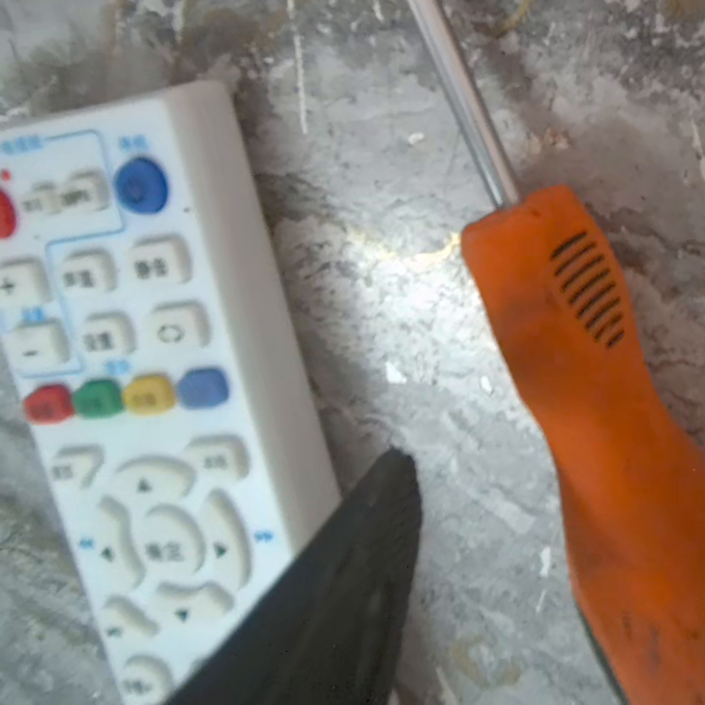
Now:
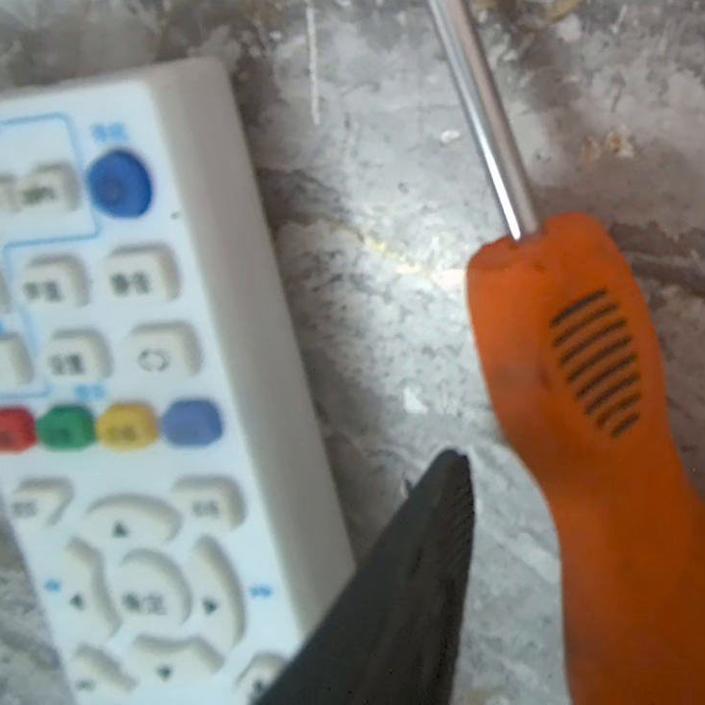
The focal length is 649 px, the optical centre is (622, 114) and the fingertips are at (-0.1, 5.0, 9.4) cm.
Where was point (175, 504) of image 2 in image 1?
[190, 461]
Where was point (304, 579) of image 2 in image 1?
[299, 524]
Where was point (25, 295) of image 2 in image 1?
[63, 283]
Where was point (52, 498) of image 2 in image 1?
[86, 462]
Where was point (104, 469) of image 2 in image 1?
[130, 433]
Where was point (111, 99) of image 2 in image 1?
[135, 115]
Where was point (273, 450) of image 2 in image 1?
[272, 410]
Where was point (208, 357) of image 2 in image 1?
[216, 329]
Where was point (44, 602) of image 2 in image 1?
[78, 560]
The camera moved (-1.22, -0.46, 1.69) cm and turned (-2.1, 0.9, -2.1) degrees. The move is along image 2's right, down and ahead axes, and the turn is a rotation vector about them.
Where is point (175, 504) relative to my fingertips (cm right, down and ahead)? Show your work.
Same point in image 1: (190, 461)
Lens distortion: small
Corrected for the turn = (190, 461) rotated by (2.1, -0.9, 2.1) degrees = (171, 419)
Shift in y = 419 - 504 = -85 px
Pixels from centre = 419 - 114 = 305 px
Depth = (focal length * move down - pixels from centre * move ahead) / shift = (649 * (-0.46) - 305 * 1.69) / (-85) = (-298.54 - 515.45) / (-85) = -813.99 / (-85) = 9.6 cm
Right of the camera ≈ -6.6 cm
Down from the camera ≈ 5.4 cm
From the fingertips = (right, down, depth) - fingertips = (-6.6, 5.4, 9.6) - (-0.1, 5.0, 9.4) = (-6.5, 0.4, 0.2) cm
Is that point where the fingertips would close? no
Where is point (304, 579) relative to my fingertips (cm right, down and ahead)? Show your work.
Same point in image 1: (299, 524)
Lens distortion: small
Corrected for the turn = (299, 524) rotated by (2.1, -0.9, 2.1) degrees = (279, 483)
Shift in y = 483 - 579 = -96 px
Pixels from centre = 483 - 114 = 369 px
Depth = (focal length * move down - pixels from centre * move ahead) / shift = (649 * (-0.46) - 369 * 1.69) / (-96) = (-298.54 - 623.61) / (-96) = -922.15 / (-96) = 9.6 cm
Right of the camera ≈ -4.7 cm
Down from the camera ≈ 6.5 cm
From the fingertips = (right, down, depth) - fingertips = (-4.7, 6.5, 9.6) - (-0.1, 5.0, 9.4) = (-4.6, 1.5, 0.2) cm
Is that point where the fingertips would close? maybe
